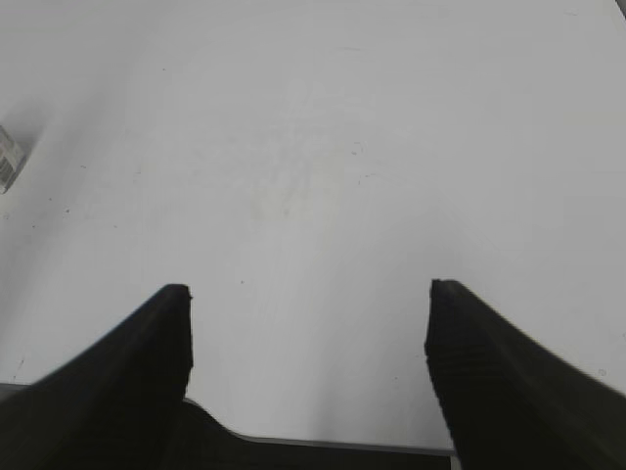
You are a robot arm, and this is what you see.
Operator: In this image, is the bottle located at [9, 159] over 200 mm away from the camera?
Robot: Yes.
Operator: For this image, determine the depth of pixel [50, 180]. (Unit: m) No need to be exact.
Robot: It's about 0.49 m away.
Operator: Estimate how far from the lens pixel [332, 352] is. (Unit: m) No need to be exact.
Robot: 0.36 m from the camera.
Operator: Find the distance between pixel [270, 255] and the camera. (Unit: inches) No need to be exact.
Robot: 16 in, roughly.
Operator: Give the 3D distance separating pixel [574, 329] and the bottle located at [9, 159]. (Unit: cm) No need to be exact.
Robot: Somewhere around 53 cm.
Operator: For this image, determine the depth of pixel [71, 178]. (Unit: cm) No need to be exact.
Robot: It's about 49 cm away.
